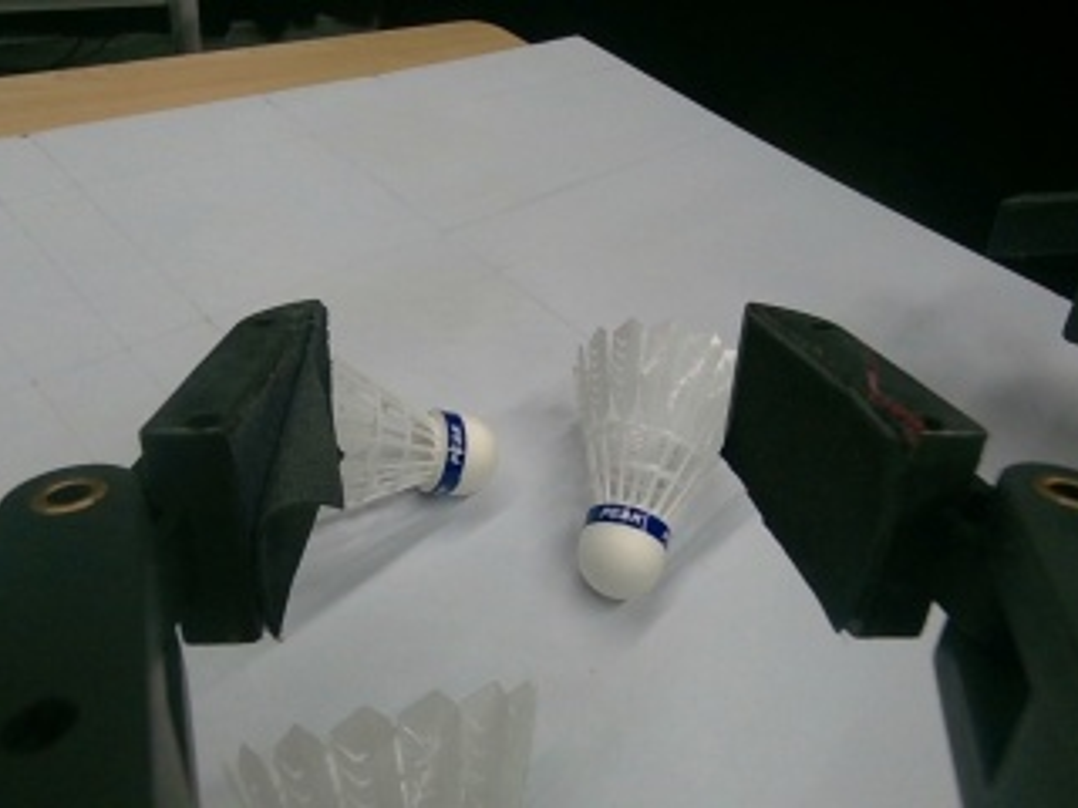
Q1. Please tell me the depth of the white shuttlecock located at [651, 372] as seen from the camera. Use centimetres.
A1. 22.3 centimetres.

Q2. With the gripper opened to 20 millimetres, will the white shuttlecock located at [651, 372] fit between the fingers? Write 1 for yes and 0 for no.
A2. 0

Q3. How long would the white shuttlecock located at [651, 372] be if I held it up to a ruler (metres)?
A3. 0.077 metres.

